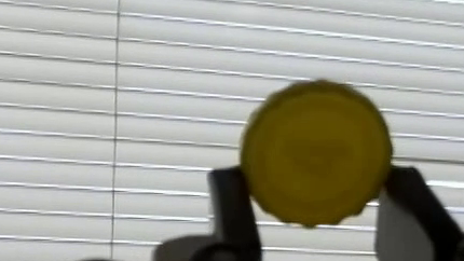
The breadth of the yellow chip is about 30 mm.
